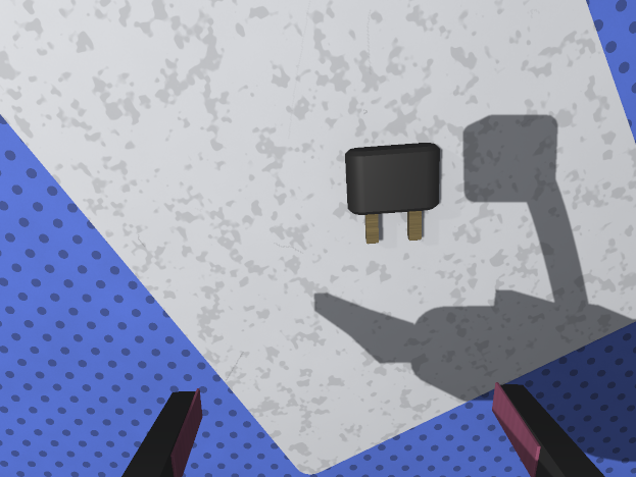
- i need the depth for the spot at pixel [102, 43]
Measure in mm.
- 202 mm
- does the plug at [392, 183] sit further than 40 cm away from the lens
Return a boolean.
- false
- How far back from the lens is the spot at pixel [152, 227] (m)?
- 0.233 m
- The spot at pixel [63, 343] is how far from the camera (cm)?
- 25.9 cm
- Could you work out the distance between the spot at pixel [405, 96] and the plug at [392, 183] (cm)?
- 4.3 cm
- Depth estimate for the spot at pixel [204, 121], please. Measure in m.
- 0.215 m
